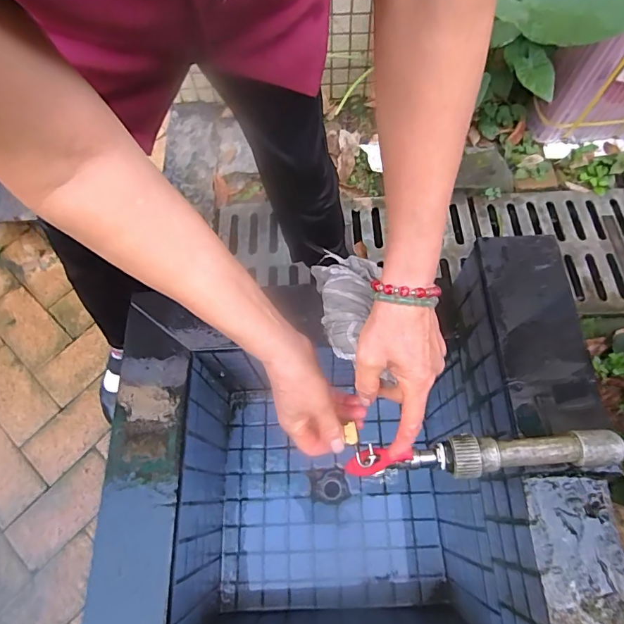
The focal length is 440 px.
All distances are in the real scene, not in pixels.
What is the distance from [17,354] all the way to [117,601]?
2.278 ft

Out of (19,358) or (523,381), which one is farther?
(19,358)

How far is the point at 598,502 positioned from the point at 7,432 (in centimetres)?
109.3

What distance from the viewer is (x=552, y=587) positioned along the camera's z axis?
1.417ft

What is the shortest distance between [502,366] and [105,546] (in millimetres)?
566

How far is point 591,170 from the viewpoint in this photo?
1.174m

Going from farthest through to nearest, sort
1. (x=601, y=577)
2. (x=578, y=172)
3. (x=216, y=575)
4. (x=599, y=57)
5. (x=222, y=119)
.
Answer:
(x=222, y=119)
(x=578, y=172)
(x=599, y=57)
(x=216, y=575)
(x=601, y=577)

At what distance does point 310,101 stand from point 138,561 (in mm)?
658

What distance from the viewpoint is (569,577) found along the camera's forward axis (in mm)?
434

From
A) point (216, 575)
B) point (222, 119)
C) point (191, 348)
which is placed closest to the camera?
point (191, 348)

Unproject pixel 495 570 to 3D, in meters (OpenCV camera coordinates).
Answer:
(0.241, 0.339, 0.561)

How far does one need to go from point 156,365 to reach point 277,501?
0.405 metres

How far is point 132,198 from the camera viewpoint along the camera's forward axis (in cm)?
31.1

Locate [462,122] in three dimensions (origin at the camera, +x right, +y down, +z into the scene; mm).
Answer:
(103, -130, 300)

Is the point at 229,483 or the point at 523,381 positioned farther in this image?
the point at 229,483

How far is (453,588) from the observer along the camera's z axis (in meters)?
0.773

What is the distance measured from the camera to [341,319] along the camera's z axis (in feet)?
1.269

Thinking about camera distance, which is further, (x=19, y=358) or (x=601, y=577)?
(x=19, y=358)

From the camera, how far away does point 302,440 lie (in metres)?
0.433

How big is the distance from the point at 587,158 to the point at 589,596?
3.703ft

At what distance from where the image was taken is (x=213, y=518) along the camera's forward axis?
0.859 meters

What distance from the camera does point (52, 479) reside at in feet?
3.008

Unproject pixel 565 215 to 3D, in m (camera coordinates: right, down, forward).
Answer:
(0.667, -0.254, 1.138)
